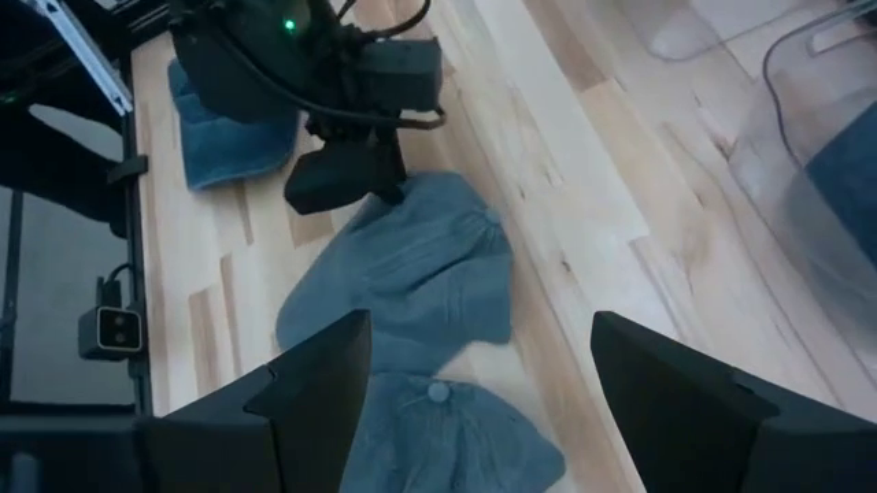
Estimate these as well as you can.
[request] Estimate how far the grey hat at x=413, y=264 sits to the left or right of the gripper tips. (in mm)
[reply] left 33
[request] Along the approach direction, how far is the grey hat at x=413, y=264 past the fingertips? (in mm) Leave out the unit.
[reply] 250
